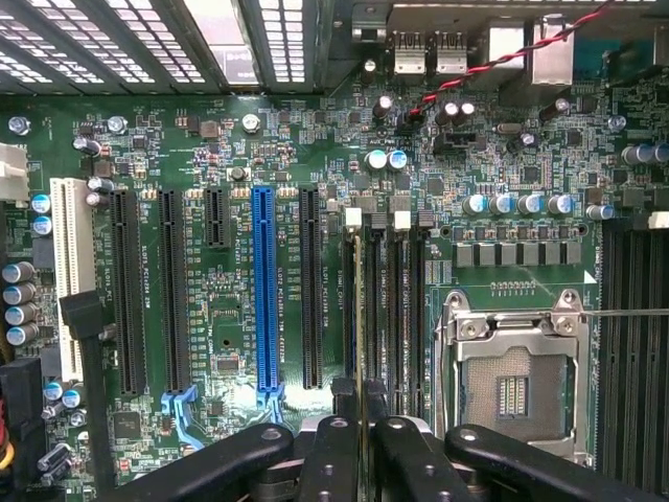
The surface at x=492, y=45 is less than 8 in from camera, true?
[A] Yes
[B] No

A

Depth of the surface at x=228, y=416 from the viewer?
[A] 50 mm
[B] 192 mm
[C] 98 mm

B

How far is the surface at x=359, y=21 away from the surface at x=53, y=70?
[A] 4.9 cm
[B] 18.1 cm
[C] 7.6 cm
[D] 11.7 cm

D

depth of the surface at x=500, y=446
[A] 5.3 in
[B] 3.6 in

B

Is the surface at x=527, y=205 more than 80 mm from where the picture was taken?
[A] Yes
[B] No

A

